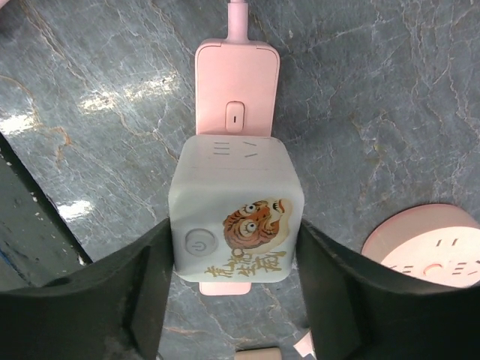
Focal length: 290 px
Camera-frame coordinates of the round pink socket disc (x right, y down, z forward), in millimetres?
(149, 49, 227)
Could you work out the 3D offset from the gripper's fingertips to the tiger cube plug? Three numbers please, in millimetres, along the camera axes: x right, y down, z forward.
(1, -15, -29)
